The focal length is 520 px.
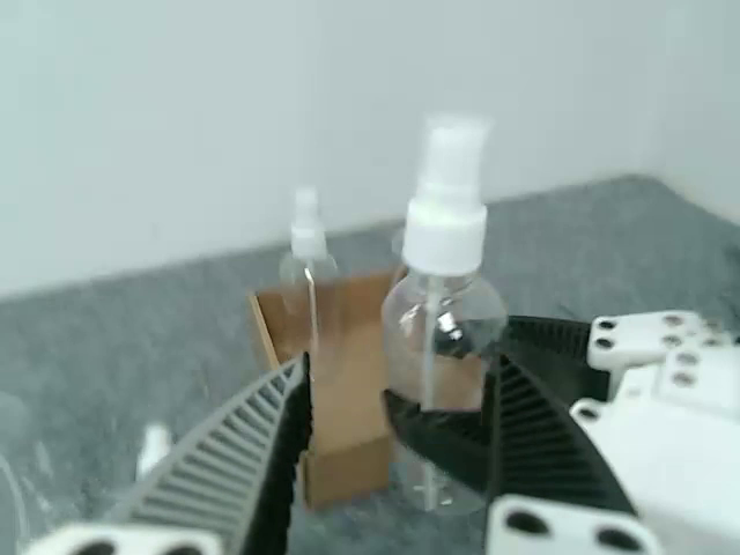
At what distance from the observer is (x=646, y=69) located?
0.766m

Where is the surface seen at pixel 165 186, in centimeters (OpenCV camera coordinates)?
(-23.4, -11.1, 60.9)

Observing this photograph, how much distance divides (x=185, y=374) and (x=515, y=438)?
17.28 inches

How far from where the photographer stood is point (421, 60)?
24.68 inches

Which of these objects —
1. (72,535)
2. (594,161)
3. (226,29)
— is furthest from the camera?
(594,161)

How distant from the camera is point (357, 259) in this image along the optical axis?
0.658 m

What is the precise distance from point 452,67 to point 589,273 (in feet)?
1.004

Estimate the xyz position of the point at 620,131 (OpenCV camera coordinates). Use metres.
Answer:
(0.395, -0.236, 0.820)

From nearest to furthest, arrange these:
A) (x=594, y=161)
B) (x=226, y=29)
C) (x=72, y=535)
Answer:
(x=72, y=535), (x=226, y=29), (x=594, y=161)

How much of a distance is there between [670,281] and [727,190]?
0.269m

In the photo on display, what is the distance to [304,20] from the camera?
550 mm

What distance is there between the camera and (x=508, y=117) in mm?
724

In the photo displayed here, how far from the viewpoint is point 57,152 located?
0.543 m

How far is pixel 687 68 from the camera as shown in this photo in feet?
2.570

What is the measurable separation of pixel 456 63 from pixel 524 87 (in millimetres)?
118

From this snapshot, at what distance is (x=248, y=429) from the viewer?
0.324 ft

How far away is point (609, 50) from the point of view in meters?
0.717

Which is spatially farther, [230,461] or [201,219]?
[201,219]

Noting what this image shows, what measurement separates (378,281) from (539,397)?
423mm

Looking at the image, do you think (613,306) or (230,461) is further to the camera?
(613,306)

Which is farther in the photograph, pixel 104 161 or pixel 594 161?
pixel 594 161

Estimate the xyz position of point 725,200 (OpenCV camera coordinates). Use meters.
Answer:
(0.547, -0.125, 0.799)

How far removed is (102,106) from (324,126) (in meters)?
0.239
